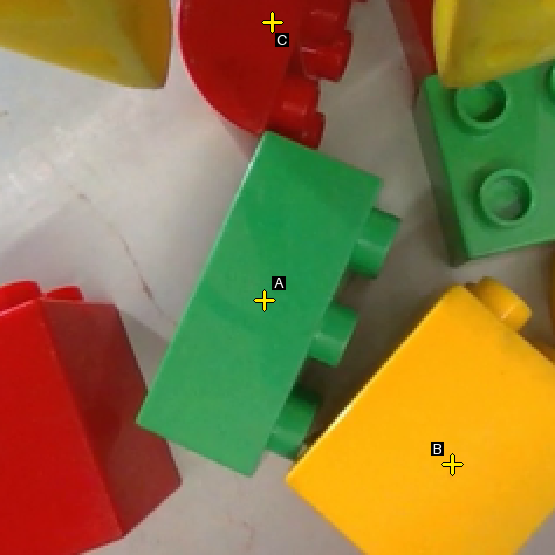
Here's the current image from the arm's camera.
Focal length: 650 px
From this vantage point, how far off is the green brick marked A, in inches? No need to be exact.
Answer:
From the lens, the green brick marked A is about 4in away.
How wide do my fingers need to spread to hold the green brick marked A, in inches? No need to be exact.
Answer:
The width across the green brick marked A works out to 1in.
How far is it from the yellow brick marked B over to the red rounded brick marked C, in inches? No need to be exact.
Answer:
As the crow flies, the yellow brick marked B to the red rounded brick marked C is 3in.
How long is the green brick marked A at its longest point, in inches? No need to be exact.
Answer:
The maximum extent of the green brick marked A is roughly 2in.
